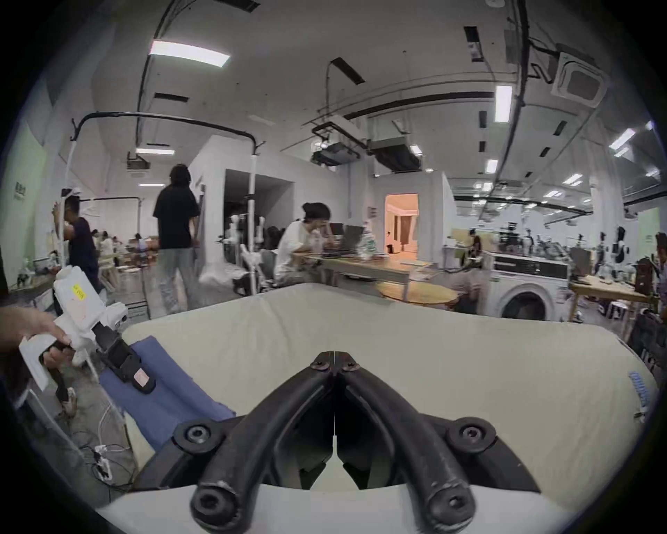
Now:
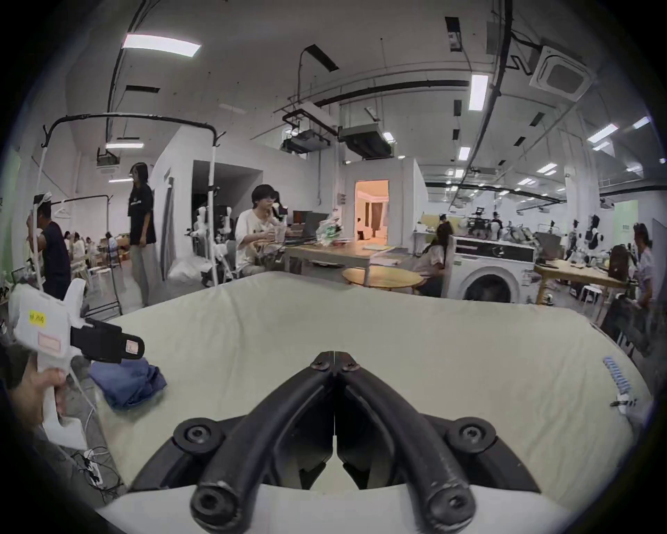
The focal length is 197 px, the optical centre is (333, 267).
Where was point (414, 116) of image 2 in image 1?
[441, 129]
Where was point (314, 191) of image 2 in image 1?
[344, 204]
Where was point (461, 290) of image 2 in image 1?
[499, 307]
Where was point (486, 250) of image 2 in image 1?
[523, 267]
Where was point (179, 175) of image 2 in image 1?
[211, 183]
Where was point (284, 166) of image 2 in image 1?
[314, 178]
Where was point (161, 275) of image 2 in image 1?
[193, 279]
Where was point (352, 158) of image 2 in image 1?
[382, 171]
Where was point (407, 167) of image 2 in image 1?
[436, 180]
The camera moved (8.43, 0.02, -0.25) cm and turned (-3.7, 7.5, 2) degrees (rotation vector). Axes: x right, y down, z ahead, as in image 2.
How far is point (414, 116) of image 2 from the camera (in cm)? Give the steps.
Match in image 1: (441, 129)
Lens distortion: too large to triangulate
Depth ≈ 541.5 cm
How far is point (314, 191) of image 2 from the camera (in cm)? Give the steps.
Match in image 1: (344, 204)
Lens distortion: small
With the camera's turn undone = (344, 204) rotated by (3.7, -7.5, -2) degrees = (316, 190)
Shift in x = 316 − 314 = 2 px, too small to triangulate
Depth ≈ 616.8 cm
